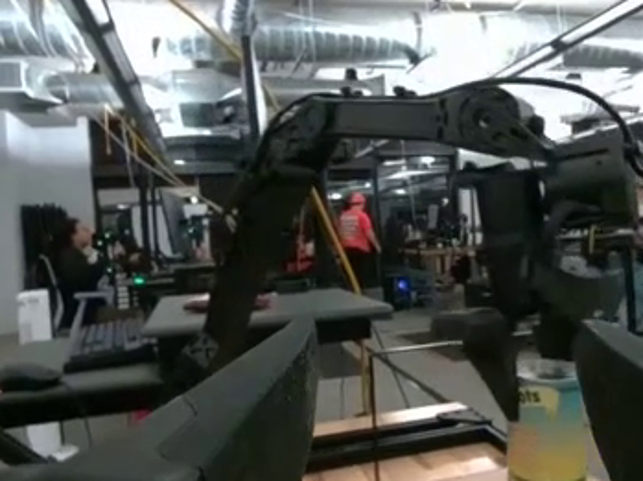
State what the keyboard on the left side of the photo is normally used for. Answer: It is normally used for typing on a computer.
left or right of the gripper, the held can seen at (548, 430)? Answer: right
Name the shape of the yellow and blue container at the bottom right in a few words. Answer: An upright cylinder.
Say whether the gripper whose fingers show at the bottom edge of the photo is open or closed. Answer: The gripper is open, with a wide gap between its fingers.
